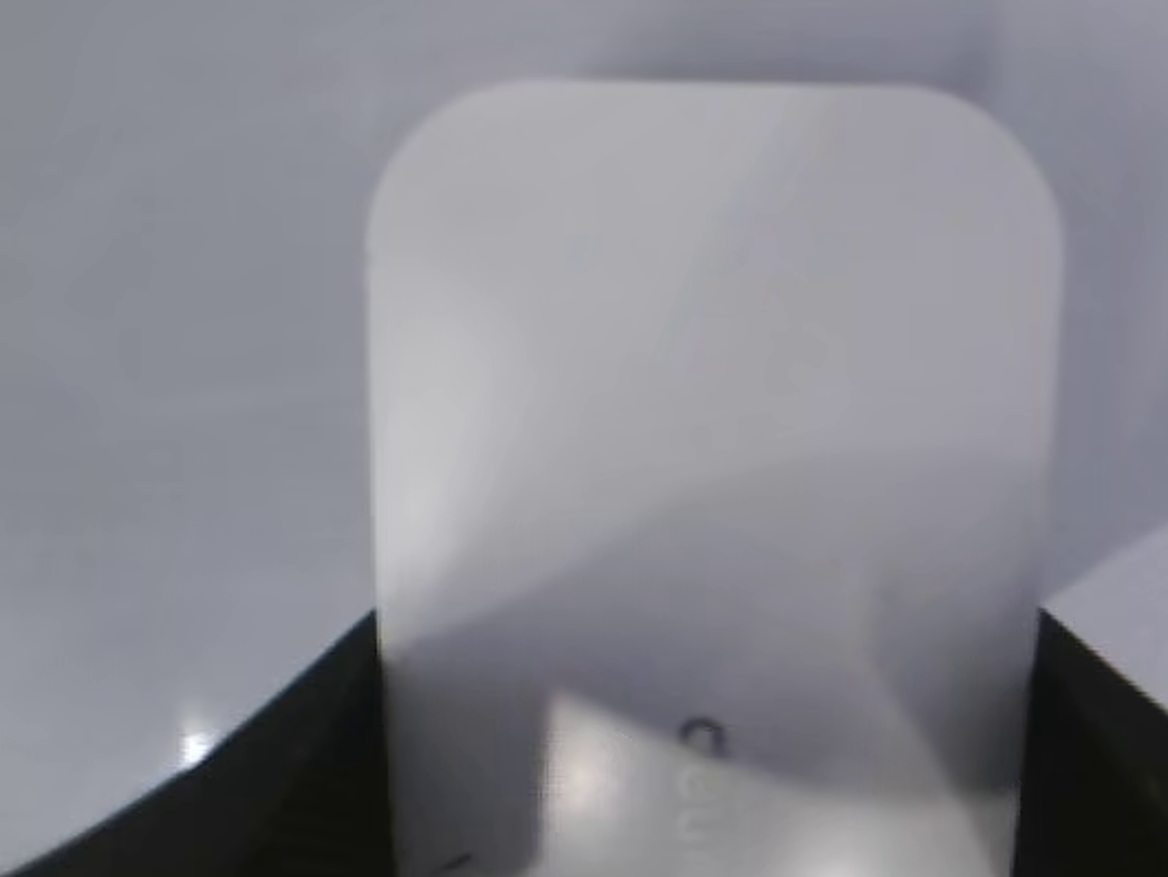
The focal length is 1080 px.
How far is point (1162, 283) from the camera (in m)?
0.134
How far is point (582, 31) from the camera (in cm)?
12.0
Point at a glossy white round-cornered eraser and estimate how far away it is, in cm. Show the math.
Position in the image: (706, 439)
Endpoints: (375, 545), (1043, 545)
Span in the image = 1043 - 375 = 668 px
Real span ≈ 6.2 cm
Depth = focal length · real span / span in the image = 1080 · 6.2 / 668 = 10.0 cm
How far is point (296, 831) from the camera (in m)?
0.081
